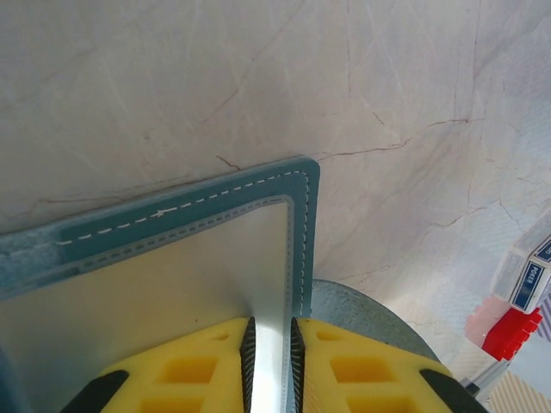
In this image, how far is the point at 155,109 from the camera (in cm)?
5.9

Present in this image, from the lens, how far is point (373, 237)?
122 millimetres

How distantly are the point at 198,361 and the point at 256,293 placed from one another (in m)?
0.026

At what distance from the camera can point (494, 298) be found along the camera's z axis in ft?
0.942

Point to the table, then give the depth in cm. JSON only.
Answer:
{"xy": [258, 77], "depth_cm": 6.8}

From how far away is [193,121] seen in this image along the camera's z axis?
64 millimetres

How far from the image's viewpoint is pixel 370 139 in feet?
0.317

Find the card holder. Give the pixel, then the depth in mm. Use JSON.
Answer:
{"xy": [185, 206], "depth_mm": 68}

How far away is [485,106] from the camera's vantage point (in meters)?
0.128

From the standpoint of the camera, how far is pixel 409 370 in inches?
2.43

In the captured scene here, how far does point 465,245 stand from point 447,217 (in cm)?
4.5

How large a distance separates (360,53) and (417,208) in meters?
0.073

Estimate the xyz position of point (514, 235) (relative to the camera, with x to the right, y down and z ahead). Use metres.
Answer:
(0.171, 0.019, 0.235)

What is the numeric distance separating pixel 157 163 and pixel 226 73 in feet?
0.070

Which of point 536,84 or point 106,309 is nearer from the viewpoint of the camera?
point 106,309

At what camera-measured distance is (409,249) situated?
14.4 cm

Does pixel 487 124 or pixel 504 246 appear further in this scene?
pixel 504 246

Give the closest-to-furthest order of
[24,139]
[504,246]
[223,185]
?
[24,139] < [223,185] < [504,246]

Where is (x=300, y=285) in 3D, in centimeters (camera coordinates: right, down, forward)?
(0.9, 2.3, 10.1)
